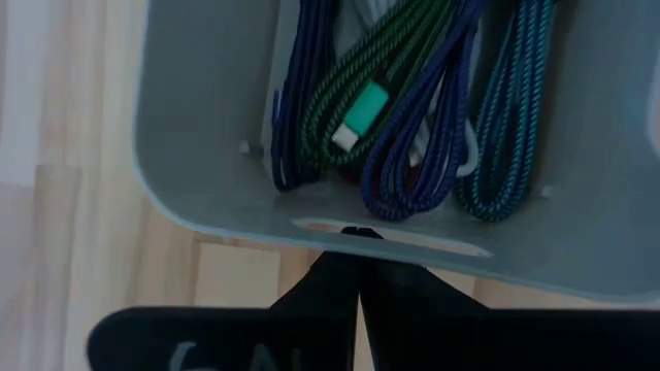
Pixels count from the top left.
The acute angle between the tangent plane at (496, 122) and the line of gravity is 82°.
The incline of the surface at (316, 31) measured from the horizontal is 9°.
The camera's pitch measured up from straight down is 6°.
